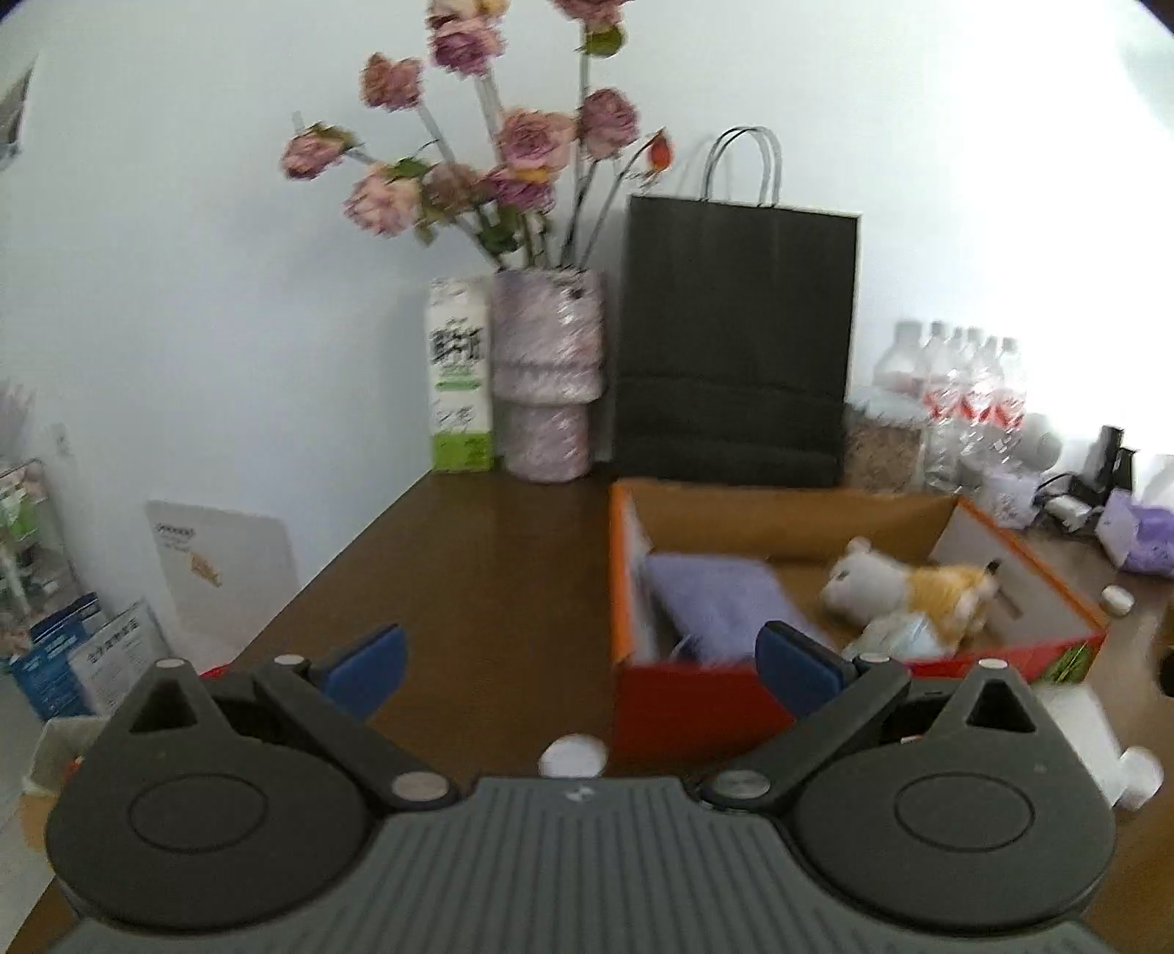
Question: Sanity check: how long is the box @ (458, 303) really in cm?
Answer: around 23.1 centimeters

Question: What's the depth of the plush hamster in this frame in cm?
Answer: It's roughly 34.3 centimeters from the lens.

